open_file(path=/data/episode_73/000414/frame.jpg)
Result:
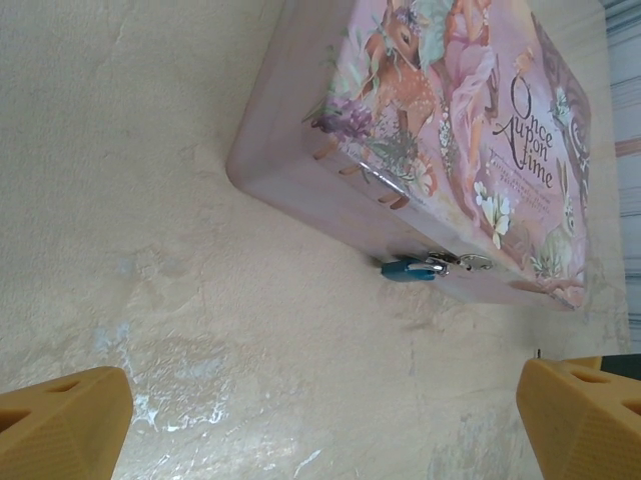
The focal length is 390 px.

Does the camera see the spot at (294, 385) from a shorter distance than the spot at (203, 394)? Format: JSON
{"result": false}

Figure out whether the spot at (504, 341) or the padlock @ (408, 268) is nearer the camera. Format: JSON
{"result": "padlock @ (408, 268)"}

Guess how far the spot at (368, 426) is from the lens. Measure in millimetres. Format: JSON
{"result_mm": 253}

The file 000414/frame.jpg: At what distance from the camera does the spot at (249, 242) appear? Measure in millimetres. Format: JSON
{"result_mm": 211}

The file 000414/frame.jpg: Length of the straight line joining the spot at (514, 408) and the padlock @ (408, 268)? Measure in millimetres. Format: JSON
{"result_mm": 236}

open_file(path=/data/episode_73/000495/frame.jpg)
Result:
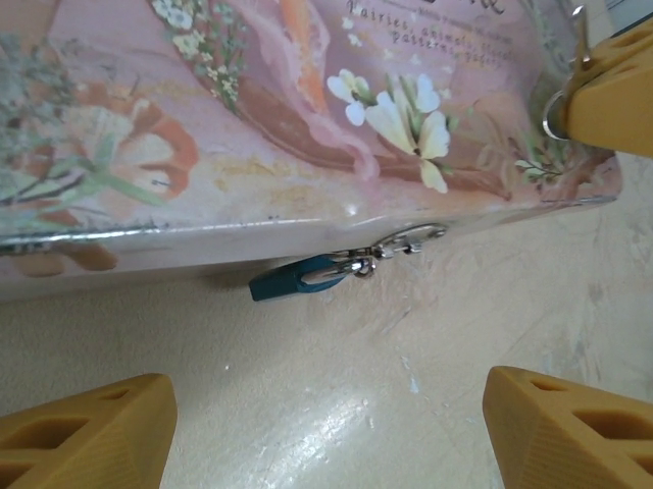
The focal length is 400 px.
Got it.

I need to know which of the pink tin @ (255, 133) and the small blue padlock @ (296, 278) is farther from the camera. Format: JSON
{"result": "small blue padlock"}

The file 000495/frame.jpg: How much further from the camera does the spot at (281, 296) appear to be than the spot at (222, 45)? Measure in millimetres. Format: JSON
{"result_mm": 63}

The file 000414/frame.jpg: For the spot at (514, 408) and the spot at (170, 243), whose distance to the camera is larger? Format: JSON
{"result": "spot at (514, 408)"}

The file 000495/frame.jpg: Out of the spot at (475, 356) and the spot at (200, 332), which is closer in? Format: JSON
{"result": "spot at (200, 332)"}

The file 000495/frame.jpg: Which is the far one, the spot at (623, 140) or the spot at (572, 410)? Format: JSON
{"result": "spot at (623, 140)"}

